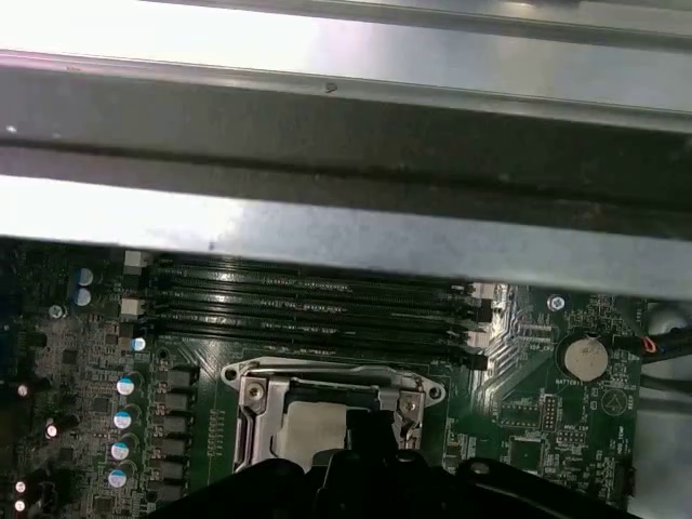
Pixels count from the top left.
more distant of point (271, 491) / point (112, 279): point (112, 279)
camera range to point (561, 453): 198 millimetres
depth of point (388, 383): 194 millimetres
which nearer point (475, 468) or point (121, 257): point (475, 468)
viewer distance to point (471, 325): 183 millimetres
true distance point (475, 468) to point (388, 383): 88 millimetres
